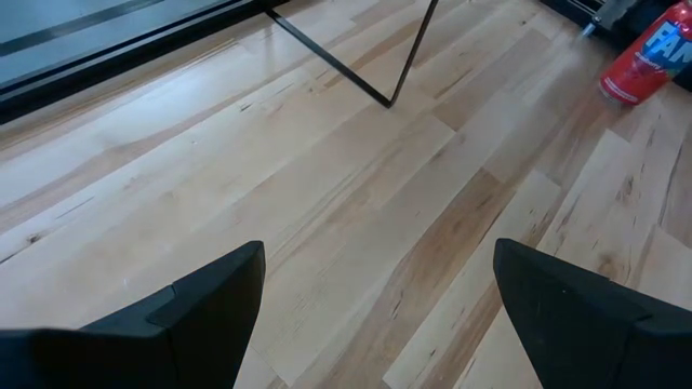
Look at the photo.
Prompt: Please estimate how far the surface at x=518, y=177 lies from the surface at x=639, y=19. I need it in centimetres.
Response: 38.5 cm

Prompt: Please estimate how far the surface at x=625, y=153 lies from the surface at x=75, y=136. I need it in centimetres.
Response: 59.2 cm

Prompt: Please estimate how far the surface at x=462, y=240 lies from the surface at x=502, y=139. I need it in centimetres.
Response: 14.9 cm

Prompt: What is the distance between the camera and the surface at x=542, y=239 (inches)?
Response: 13.3 in

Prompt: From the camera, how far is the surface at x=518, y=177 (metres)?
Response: 0.373 m

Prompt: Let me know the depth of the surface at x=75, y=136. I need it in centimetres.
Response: 29.8 cm

